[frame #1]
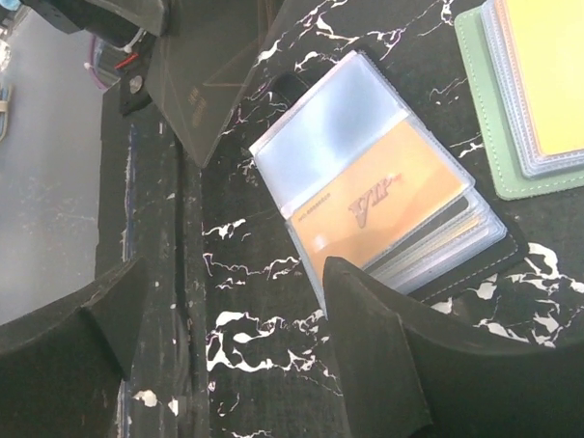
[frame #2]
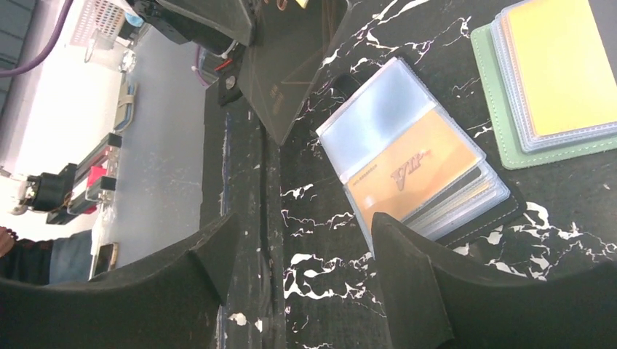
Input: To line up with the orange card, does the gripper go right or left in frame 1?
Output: right
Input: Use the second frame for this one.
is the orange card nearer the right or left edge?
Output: right
